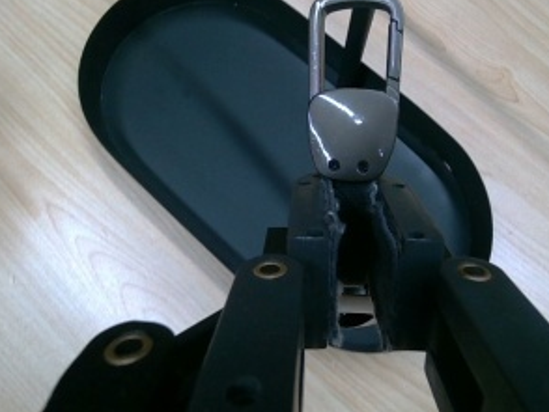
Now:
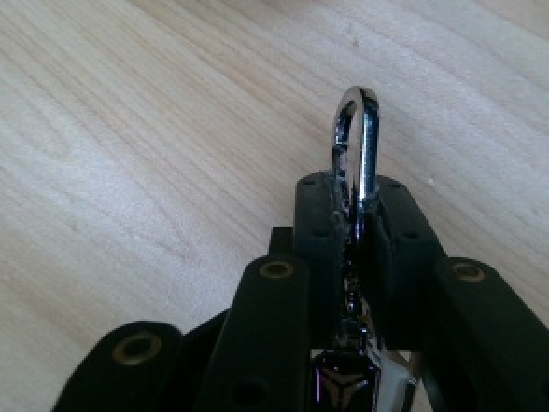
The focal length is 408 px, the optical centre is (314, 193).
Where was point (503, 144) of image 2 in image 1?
out of view
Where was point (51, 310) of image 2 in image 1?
out of view
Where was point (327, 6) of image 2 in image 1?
[393, 371]
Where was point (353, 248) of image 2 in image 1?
moved
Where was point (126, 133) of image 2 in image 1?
out of view
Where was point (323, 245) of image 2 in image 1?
on the gripper
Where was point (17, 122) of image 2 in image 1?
out of view
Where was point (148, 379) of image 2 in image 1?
on the gripper
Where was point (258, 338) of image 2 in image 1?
on the gripper
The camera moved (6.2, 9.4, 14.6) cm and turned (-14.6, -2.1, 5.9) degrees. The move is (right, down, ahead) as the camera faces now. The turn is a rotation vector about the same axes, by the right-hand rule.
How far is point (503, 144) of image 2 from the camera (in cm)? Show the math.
In image 1: out of view, so can't triangulate
Estimated depth: about 12.1 cm
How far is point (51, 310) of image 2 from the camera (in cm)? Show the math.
In image 1: out of view, so can't triangulate
Estimated depth: about 12.1 cm
